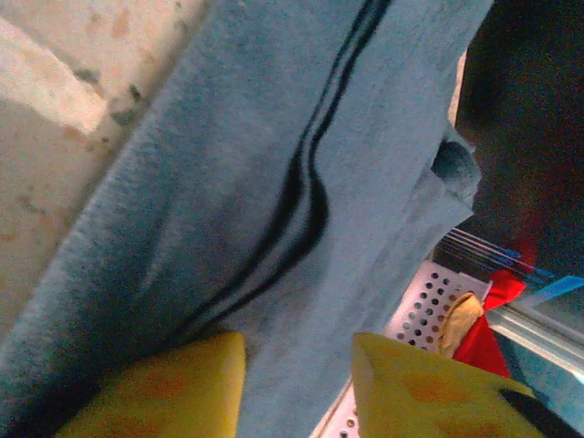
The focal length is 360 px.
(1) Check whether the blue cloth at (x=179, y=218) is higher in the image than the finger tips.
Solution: Yes.
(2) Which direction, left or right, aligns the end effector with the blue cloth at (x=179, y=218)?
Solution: With the gripper as reference, the blue cloth sits to the left.
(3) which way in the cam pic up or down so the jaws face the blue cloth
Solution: Aiming the end effector at the blue cloth requires, in the camera image, a move up.
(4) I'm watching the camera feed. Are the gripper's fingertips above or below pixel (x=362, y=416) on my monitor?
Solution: The gripper's fingertips appear above pixel (x=362, y=416) in the 2D image.
